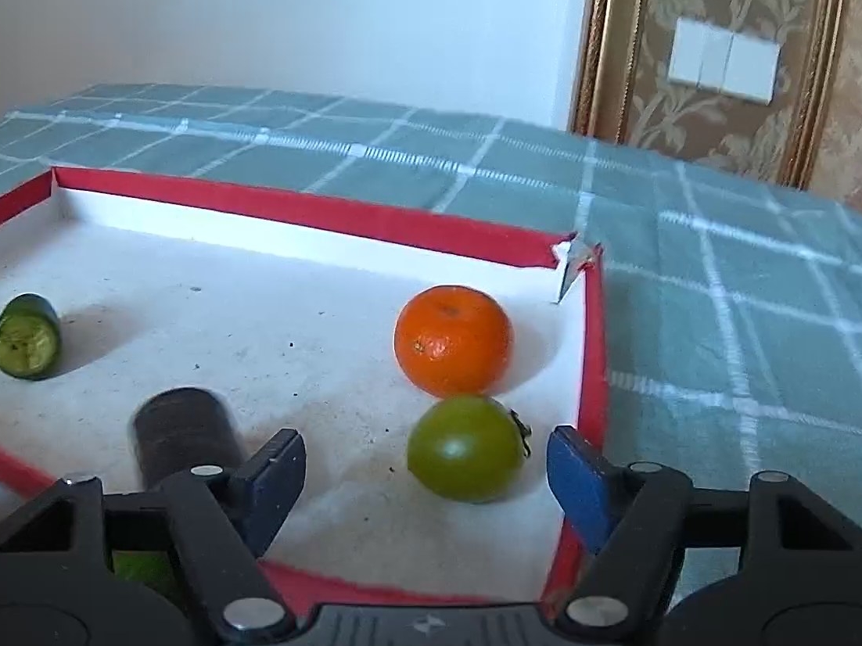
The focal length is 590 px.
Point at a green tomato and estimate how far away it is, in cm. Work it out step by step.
Position in the image: (469, 445)
Edge pixels: (422, 417), (514, 479)
Size in the image = sqrt((514 - 422)^2 + (479 - 417)^2) = 111 px
Physical size: about 3.3 cm
Distance = focal length * physical size / size in the image = 590 * 3.3 / 111 = 17.5 cm
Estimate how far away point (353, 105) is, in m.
0.579
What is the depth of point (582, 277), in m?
0.254
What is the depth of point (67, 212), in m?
0.309
